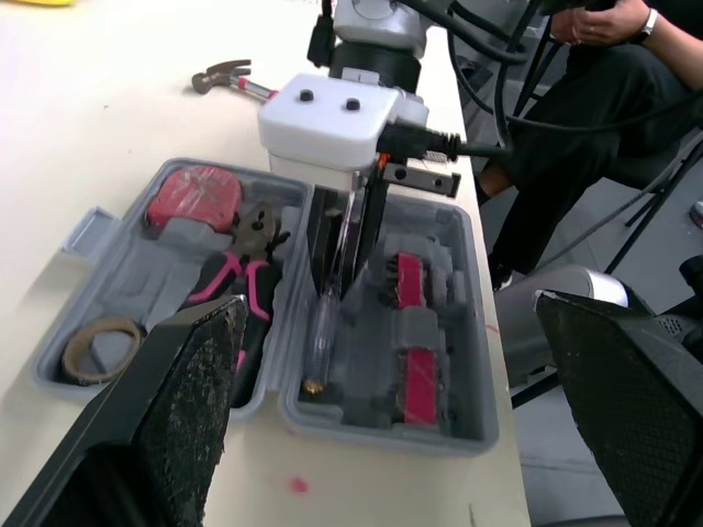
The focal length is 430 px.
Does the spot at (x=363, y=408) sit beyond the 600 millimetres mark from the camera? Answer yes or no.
No

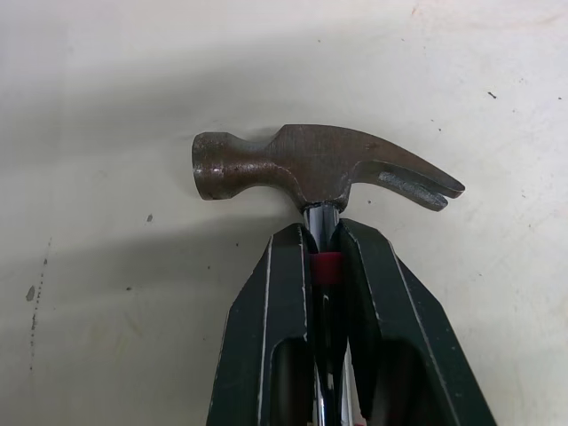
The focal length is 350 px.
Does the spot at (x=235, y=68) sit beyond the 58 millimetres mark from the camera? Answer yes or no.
Yes

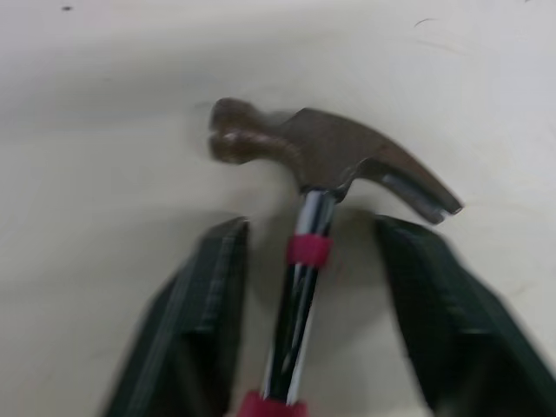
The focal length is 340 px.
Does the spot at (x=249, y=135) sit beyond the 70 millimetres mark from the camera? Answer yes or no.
Yes

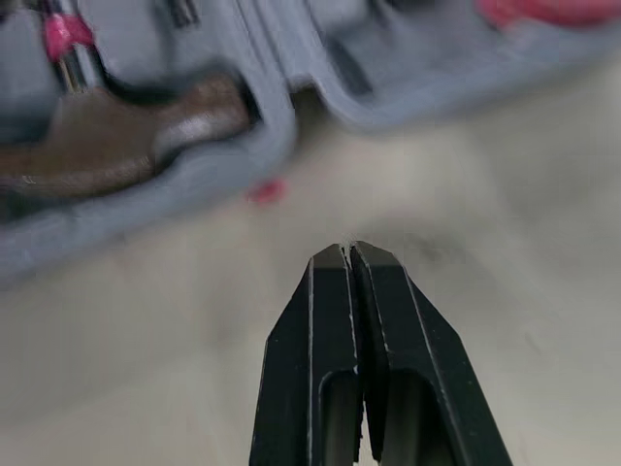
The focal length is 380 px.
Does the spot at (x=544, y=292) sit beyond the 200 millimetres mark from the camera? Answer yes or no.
No

